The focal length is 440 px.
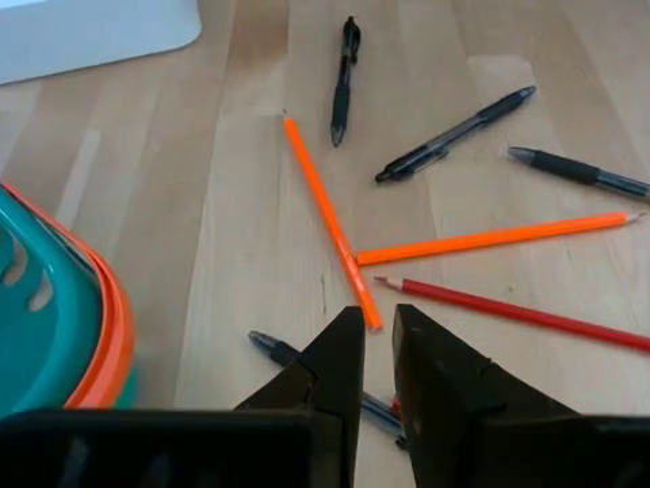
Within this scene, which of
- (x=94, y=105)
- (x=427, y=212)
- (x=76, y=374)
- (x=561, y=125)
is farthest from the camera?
(x=94, y=105)

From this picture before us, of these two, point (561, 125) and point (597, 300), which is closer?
point (597, 300)

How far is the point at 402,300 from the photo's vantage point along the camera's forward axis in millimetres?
236

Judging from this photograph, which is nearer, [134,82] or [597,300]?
[597,300]

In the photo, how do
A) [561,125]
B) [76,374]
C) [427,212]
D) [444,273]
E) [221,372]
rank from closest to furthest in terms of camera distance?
[76,374]
[221,372]
[444,273]
[427,212]
[561,125]

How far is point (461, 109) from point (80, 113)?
0.902 ft

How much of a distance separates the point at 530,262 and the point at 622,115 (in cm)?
14.6

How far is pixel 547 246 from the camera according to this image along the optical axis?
0.248 meters

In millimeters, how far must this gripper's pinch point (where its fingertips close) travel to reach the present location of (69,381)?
98

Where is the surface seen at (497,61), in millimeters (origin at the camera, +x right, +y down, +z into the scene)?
(133, -140, 333)

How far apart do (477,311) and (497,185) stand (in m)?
0.089

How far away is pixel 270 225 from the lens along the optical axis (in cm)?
26.5

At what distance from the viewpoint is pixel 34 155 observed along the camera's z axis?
304 mm

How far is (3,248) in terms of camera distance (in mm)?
261

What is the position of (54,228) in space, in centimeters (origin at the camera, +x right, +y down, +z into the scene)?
(-9.2, -0.5, 15.3)

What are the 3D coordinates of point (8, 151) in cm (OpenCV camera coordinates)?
(-21.8, -6.4, 30.8)

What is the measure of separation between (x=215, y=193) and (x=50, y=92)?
0.171 m

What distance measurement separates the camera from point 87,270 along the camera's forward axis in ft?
0.495

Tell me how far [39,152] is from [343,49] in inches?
9.04

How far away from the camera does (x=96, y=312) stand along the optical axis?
14.5 centimetres

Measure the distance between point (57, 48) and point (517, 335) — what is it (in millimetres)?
368

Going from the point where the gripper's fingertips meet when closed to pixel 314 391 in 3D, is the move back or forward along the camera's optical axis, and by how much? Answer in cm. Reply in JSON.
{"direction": "back", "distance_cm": 4.6}

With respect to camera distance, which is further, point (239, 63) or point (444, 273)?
point (239, 63)

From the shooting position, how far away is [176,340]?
0.230m

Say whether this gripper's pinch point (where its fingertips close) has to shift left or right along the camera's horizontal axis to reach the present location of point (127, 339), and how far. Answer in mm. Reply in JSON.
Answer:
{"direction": "left", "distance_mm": 80}

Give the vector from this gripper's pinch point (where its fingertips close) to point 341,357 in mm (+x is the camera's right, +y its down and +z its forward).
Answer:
(-11, -1, -34)

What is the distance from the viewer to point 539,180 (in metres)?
0.272
